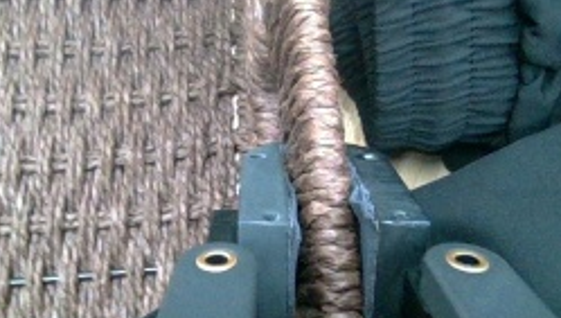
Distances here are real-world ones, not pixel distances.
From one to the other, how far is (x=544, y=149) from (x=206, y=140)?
0.416 ft

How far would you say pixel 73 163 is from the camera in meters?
0.200

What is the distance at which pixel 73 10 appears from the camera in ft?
0.729

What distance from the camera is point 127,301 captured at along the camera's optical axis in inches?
7.29

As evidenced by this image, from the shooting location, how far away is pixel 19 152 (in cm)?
19.9

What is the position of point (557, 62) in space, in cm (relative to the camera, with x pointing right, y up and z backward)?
(9.0, 3.1, -16.3)

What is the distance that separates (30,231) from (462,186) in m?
0.163

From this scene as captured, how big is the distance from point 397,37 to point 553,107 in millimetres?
62

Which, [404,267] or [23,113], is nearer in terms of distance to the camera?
[404,267]

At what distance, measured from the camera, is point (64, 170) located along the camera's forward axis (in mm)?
199

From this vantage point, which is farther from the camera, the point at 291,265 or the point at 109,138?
the point at 109,138

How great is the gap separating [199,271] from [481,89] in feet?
0.425

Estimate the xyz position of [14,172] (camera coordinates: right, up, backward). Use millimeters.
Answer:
(-109, -6, -196)

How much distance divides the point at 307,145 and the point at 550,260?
0.339 feet

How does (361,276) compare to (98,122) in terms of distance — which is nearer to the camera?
(361,276)

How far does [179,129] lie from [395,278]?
147mm

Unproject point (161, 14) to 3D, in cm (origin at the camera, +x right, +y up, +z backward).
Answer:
(-5.5, 6.6, -22.6)

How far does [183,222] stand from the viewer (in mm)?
197

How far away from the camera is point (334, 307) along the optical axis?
85 mm

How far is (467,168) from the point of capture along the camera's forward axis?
0.166 m

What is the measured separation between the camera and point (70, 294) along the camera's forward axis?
7.24 inches
